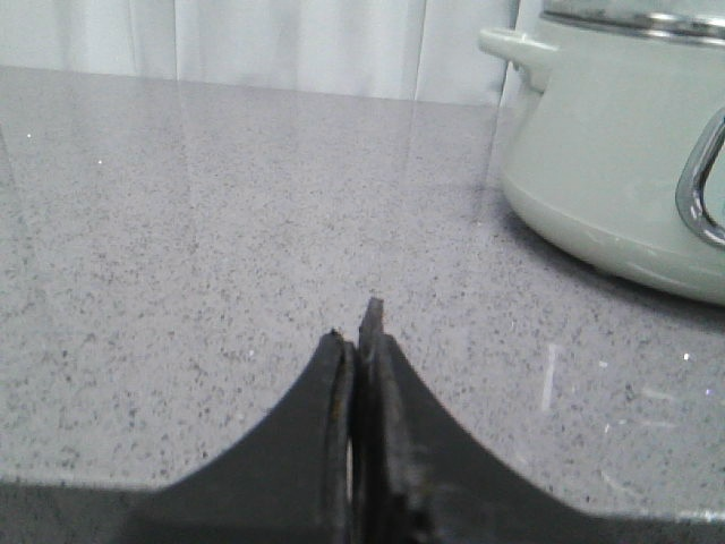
| closer to camera (the surface at (130, 215) vs the surface at (244, 425)) | The surface at (244, 425) |
| the surface at (125, 380) distance from viewpoint | 222 mm |
| the surface at (639, 96) distance from viewpoint | 273 mm |
